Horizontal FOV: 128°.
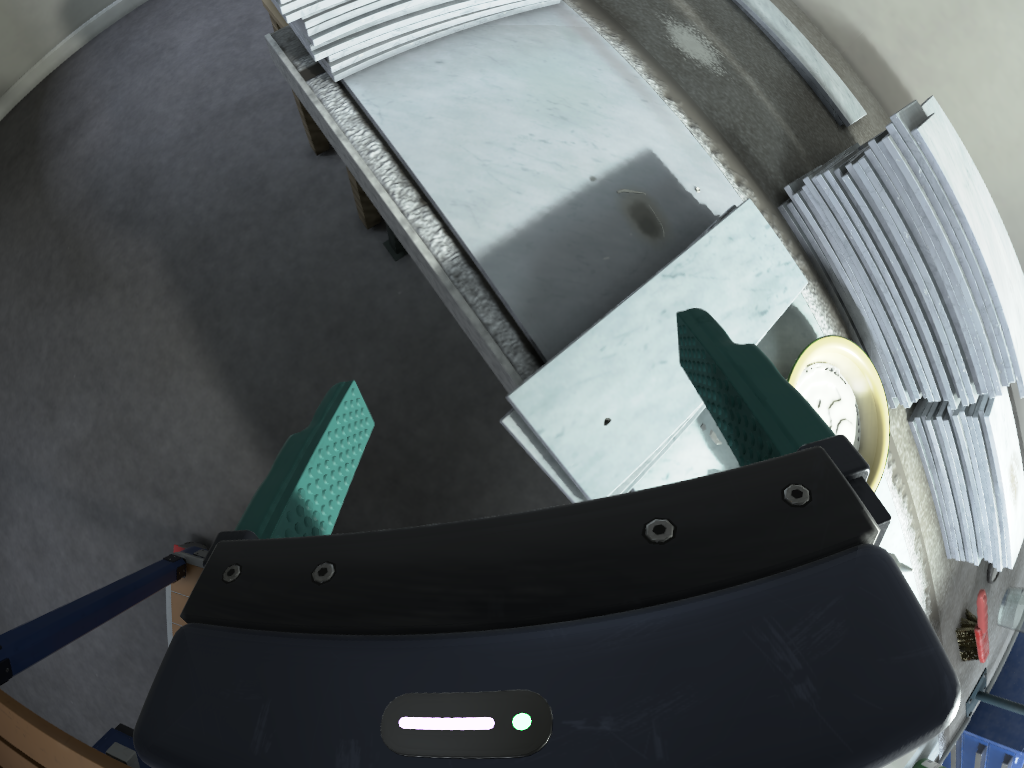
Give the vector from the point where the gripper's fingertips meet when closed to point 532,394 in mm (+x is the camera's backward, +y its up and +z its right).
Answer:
(-160, -12, 13)

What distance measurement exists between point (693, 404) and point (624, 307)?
0.303 ft

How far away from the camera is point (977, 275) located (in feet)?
0.89

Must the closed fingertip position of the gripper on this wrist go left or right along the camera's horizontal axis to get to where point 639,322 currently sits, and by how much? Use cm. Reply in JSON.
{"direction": "right", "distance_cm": 9.5}

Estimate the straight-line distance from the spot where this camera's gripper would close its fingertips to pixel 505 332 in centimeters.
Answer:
23.4

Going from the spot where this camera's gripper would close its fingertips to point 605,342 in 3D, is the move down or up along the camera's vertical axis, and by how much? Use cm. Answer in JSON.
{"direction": "up", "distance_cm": 2.6}

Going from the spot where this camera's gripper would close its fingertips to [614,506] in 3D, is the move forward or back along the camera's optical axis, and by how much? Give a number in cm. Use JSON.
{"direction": "back", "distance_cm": 9.0}

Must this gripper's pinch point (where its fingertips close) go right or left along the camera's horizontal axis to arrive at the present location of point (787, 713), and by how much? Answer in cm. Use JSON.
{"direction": "right", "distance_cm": 2.6}

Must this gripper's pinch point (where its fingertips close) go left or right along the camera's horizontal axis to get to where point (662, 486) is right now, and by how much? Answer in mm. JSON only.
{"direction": "right", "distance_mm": 21}

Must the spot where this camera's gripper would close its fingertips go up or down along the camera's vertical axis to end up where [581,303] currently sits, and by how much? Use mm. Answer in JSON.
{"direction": "up", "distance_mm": 66}

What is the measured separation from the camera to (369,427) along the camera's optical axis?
15.9 centimetres

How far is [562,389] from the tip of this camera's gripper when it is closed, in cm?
16.8

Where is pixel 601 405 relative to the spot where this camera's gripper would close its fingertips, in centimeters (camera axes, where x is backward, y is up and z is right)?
(-16.8, -2.0, 6.2)

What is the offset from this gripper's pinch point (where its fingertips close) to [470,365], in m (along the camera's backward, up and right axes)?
(-0.993, 0.042, -0.105)

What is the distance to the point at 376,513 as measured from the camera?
106.2 centimetres

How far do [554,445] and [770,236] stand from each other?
0.954 ft

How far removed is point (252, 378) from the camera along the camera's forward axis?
3.400 feet

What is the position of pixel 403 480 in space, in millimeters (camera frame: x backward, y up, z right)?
(-1084, -236, -266)

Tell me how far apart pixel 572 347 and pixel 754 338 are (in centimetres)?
16.9

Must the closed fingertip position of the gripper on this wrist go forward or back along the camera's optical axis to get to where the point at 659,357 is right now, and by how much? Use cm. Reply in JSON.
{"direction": "forward", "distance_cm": 18.1}
